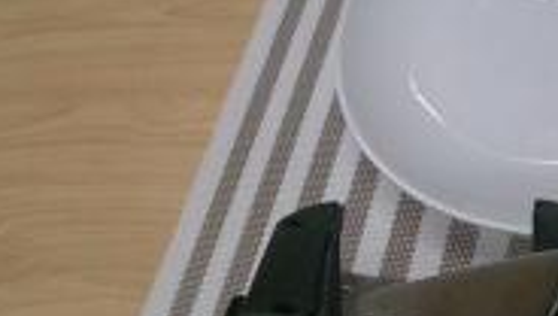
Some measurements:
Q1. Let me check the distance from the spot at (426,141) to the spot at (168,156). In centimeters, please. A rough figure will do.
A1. 14 centimetres

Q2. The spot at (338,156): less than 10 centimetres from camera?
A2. no

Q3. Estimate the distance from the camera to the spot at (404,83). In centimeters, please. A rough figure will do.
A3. 26 centimetres

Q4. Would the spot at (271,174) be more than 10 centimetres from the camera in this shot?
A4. yes

